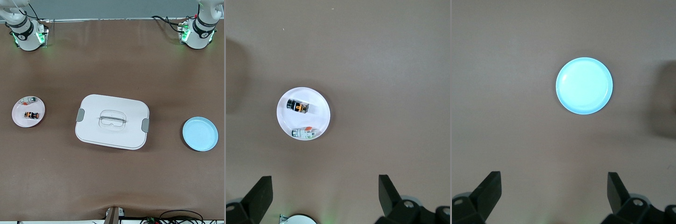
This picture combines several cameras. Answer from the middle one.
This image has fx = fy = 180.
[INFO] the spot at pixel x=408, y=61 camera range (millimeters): 562
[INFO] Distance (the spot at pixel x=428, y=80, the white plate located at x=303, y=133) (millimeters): 436
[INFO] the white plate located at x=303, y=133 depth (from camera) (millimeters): 607
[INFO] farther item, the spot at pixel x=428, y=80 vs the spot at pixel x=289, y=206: spot at pixel x=289, y=206
